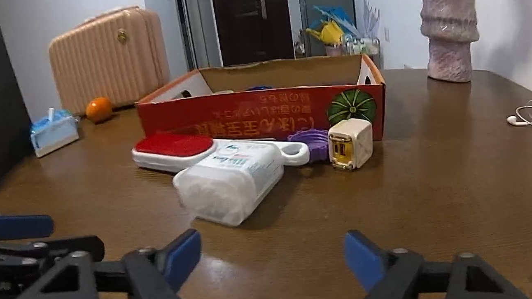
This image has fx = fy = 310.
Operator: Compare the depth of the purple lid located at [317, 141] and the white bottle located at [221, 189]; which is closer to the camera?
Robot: the white bottle
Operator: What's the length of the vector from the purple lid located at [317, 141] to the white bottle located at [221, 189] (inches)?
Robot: about 5.4 inches
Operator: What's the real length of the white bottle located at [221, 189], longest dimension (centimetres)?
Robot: about 9.9 centimetres
